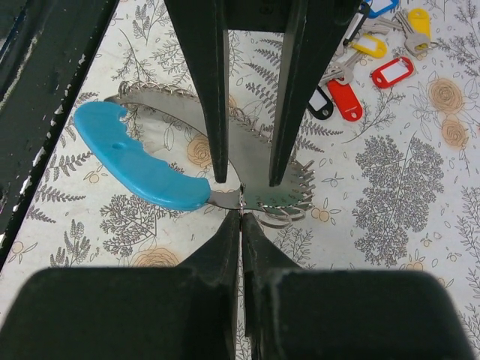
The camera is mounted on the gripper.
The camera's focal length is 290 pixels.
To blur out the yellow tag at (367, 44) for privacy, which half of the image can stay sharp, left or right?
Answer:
left
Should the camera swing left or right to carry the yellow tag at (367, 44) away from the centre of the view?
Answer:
left
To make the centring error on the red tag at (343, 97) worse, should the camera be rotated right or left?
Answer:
left
